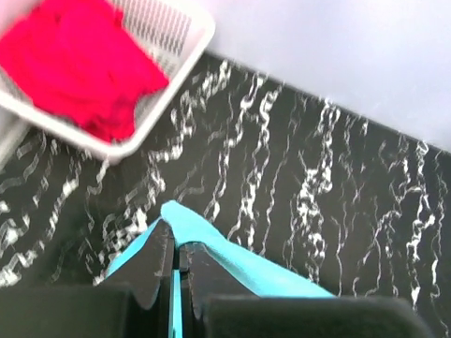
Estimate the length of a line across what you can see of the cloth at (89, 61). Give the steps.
Real span ≈ 22.5 cm
Endpoints: (36, 7), (134, 107)
Span in pixels = √((134 - 36)² + (107 - 7)²) = 140 px
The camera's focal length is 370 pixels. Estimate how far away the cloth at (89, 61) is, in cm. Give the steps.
Depth = focal length · real span / span in pixels = 370 · 22.5 / 140 = 59.5 cm
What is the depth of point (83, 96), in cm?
55.3
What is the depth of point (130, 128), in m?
0.603
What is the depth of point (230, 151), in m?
0.669
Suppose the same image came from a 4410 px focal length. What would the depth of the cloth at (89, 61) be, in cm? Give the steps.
Depth = focal length · real span / span in pixels = 4410 · 22.5 / 140 = 708.8 cm
